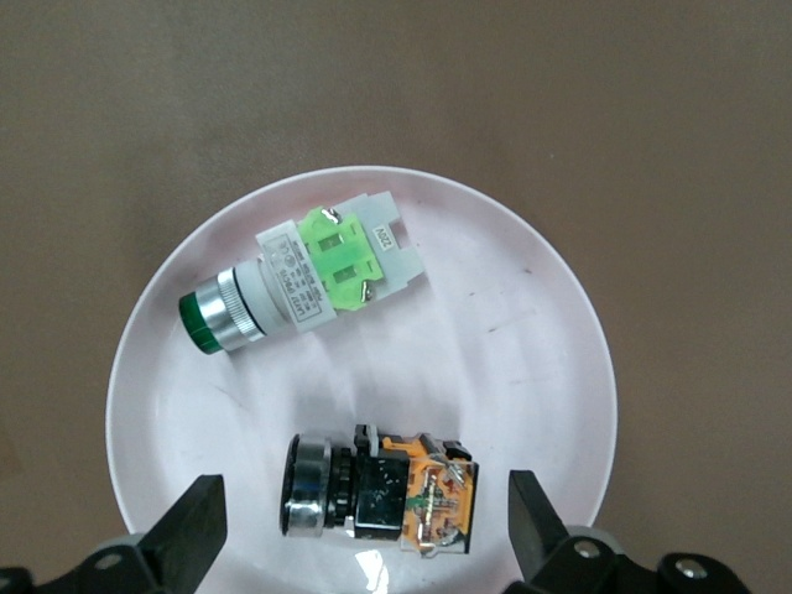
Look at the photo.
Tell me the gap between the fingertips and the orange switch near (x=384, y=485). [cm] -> 0.5 cm
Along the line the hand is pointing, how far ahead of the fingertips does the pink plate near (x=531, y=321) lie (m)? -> 0.033 m
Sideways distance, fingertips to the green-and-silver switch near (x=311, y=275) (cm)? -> 1.9 cm left
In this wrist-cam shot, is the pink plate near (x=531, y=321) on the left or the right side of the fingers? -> right
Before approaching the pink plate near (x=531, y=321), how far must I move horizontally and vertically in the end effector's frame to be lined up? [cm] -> 6.3 cm right, 5.2 cm up
